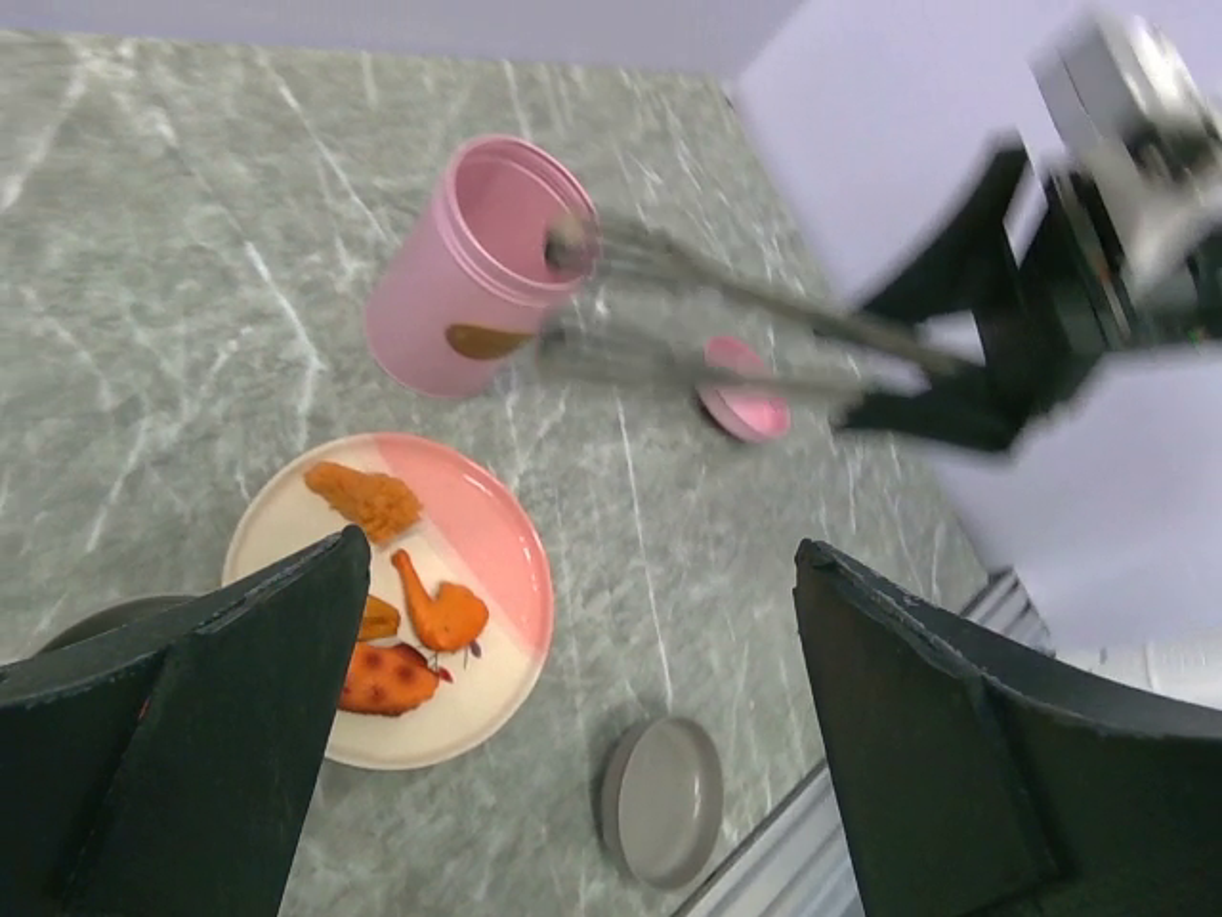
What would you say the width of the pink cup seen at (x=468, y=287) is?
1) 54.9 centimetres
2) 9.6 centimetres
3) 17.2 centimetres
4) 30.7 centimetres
2
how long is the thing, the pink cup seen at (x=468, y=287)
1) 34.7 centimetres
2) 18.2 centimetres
2
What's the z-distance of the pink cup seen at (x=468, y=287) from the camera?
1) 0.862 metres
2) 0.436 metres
2
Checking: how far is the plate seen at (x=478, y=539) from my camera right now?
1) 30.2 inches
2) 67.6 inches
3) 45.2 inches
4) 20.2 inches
4
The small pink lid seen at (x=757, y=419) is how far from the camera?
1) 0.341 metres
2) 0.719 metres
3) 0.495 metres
2
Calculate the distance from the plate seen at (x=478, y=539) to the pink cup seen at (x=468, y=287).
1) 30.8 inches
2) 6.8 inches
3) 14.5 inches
2
